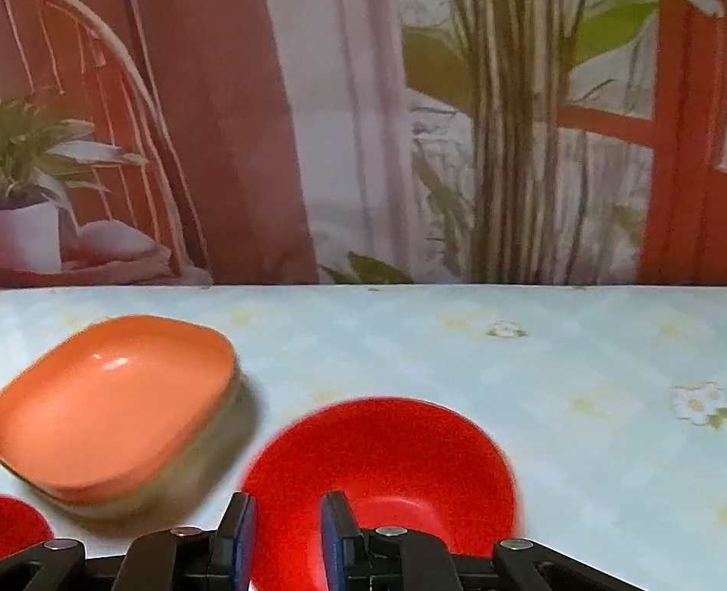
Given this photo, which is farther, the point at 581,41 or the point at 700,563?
the point at 581,41

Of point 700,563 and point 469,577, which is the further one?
point 700,563

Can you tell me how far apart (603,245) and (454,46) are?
19.7cm

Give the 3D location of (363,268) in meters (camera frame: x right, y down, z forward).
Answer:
(0.000, -0.024, 0.525)

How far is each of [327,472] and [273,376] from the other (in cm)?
11.3

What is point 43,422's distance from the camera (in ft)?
1.063

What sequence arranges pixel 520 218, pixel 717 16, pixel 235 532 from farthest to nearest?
pixel 520 218, pixel 717 16, pixel 235 532

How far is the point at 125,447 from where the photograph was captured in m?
0.311

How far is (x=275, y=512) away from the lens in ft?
0.789

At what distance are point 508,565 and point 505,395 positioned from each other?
260mm

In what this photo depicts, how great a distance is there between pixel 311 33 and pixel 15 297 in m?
0.376

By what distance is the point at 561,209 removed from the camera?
1.460 feet

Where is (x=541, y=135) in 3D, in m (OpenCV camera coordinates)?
(0.138, -0.124, 0.416)

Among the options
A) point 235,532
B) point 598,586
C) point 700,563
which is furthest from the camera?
point 700,563

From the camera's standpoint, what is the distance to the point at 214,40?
1.356 feet

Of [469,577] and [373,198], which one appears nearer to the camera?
[469,577]

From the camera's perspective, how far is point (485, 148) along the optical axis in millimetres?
433

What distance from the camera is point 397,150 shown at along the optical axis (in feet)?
1.473

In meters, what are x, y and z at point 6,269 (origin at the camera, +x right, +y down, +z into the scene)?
(-0.419, -0.042, 0.591)

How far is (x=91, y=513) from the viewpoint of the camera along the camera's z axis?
0.840ft

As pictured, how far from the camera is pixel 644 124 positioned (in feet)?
1.270

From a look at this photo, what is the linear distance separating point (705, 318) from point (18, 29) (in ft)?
2.024

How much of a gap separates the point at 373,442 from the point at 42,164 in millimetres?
446
